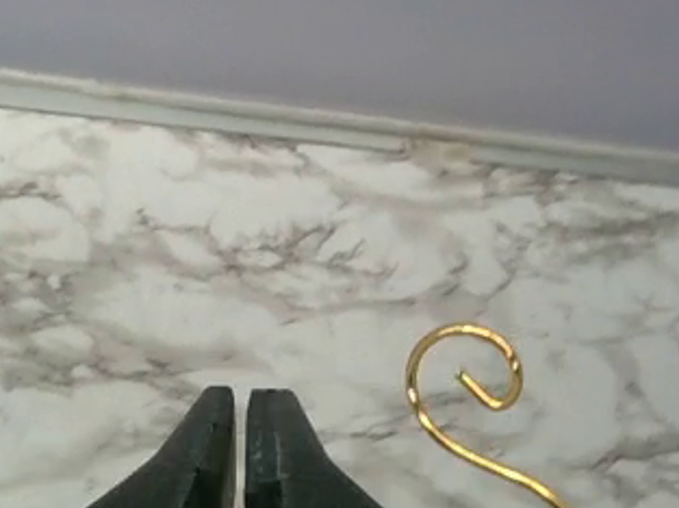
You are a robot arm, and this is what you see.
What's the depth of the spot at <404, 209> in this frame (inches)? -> 26.4 in
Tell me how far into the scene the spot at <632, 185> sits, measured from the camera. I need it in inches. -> 27.8 in
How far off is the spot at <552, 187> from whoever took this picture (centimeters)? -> 69.5 cm
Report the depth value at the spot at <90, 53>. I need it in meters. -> 0.674 m
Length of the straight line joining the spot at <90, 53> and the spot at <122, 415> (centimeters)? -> 29.3 cm
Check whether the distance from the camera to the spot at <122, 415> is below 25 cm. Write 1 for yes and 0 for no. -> 0
